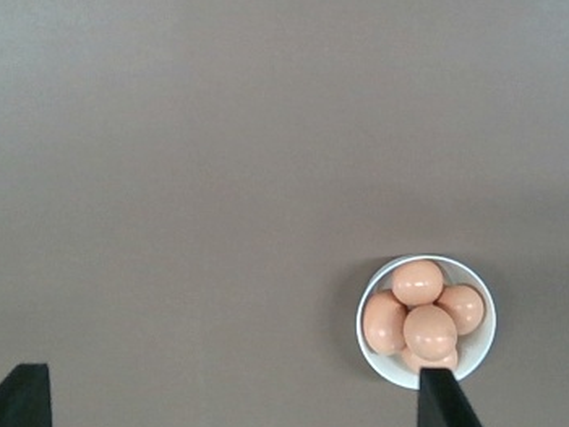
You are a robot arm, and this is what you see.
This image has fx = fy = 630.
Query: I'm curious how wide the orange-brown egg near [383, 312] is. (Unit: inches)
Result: 1.3in
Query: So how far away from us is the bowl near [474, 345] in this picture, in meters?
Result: 0.538m
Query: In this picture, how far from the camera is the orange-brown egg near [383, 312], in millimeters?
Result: 528mm
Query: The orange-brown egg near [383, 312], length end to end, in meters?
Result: 0.051m
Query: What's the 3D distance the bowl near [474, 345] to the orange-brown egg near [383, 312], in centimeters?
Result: 8.6cm
